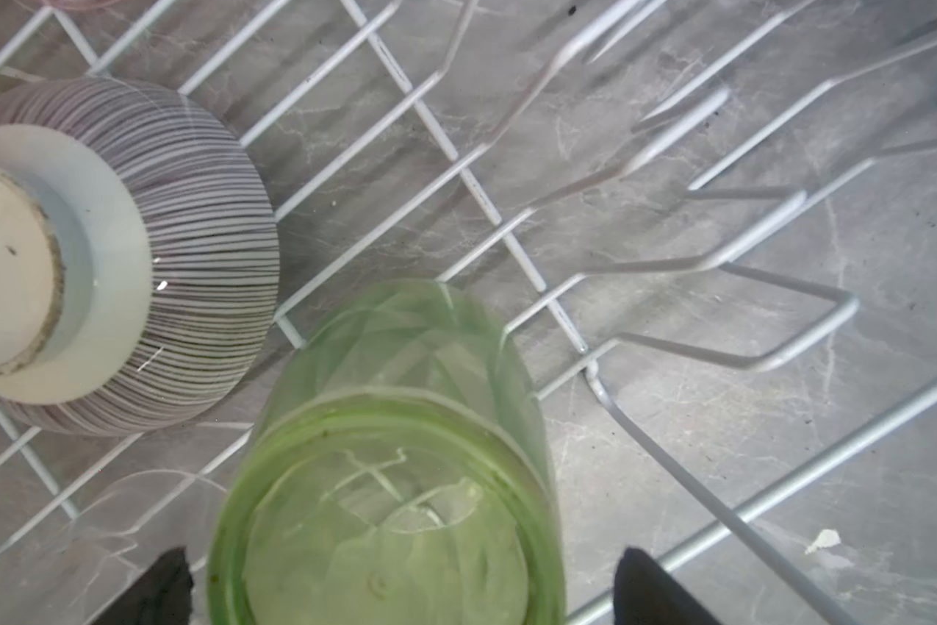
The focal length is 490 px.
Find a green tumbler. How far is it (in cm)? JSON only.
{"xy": [389, 556], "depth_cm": 8.6}
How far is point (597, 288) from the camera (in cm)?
18.9
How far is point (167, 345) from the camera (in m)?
0.138
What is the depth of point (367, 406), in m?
0.084
